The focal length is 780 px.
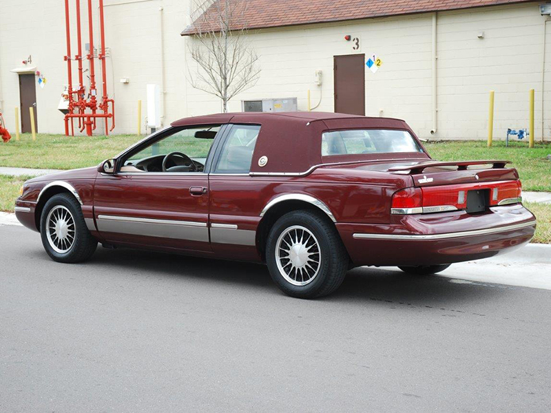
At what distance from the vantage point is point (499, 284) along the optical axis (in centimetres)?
689

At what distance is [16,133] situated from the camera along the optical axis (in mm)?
29266

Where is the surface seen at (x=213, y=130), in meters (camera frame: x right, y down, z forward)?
(-0.56, -0.70, 7.13)

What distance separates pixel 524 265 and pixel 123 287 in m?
3.83

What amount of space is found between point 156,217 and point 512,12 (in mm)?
15694

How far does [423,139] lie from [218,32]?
317 inches

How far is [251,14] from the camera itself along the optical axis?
83.1ft

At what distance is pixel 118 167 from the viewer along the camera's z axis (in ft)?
24.9

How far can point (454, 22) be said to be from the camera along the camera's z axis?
2109 centimetres

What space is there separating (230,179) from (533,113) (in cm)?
1459

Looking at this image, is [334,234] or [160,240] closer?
[334,234]

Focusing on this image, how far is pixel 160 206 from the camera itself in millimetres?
7133

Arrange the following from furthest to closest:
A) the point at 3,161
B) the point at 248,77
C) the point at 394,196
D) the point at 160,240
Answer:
the point at 248,77 → the point at 3,161 → the point at 160,240 → the point at 394,196

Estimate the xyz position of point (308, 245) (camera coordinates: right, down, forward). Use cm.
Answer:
(26, 31, 625)

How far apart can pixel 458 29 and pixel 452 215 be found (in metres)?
16.3

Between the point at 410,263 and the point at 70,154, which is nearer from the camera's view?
the point at 410,263

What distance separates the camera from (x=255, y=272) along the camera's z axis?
24.7ft

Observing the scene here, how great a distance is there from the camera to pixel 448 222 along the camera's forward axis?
583 centimetres

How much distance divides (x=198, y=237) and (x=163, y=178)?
0.70m

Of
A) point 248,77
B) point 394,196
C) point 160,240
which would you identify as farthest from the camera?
point 248,77

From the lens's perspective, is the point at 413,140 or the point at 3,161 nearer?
the point at 413,140

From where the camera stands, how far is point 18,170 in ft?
56.1

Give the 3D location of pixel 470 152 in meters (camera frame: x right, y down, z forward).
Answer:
(4.28, -1.19, 17.16)
